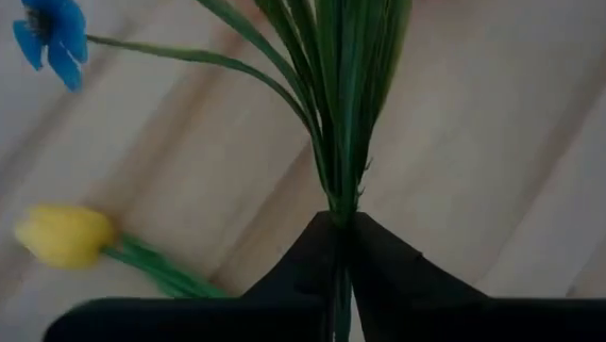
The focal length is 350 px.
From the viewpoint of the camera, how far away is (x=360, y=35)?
0.278 feet

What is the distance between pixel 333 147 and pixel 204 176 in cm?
15.0

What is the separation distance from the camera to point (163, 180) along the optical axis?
0.745 feet

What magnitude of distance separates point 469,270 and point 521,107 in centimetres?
11.7

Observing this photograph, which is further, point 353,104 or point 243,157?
point 243,157

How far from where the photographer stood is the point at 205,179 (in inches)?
8.94

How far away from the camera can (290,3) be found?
0.290 feet

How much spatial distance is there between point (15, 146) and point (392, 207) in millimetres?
252

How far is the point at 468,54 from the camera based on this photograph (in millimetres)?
234

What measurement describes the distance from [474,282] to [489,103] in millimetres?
120

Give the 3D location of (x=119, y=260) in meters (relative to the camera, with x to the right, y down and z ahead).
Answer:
(-0.114, 0.056, 0.217)

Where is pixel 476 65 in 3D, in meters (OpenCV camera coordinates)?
(0.121, -0.073, 0.234)

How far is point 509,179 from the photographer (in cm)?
22.6

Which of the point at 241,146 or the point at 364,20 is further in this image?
the point at 241,146

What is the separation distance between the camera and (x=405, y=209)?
0.225 meters

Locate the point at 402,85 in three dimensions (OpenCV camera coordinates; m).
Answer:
(0.068, -0.058, 0.232)

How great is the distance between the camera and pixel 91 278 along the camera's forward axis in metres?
0.221

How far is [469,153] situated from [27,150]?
0.965 feet

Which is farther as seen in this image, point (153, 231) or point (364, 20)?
point (153, 231)

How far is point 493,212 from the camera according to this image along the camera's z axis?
0.224 m
